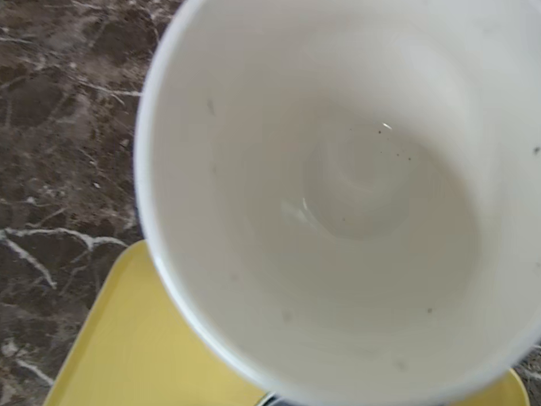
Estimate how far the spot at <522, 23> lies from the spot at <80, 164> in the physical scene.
Approx. 49.1 cm.
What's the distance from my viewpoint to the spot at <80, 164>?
Approx. 48.7 cm.
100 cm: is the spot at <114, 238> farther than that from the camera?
No.
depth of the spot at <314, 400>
Approx. 6.4 cm.
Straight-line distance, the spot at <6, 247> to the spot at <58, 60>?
Approx. 21.9 cm.
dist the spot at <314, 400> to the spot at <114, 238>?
Approx. 41.2 cm.
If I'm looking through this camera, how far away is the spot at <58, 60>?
Approx. 54.8 cm.
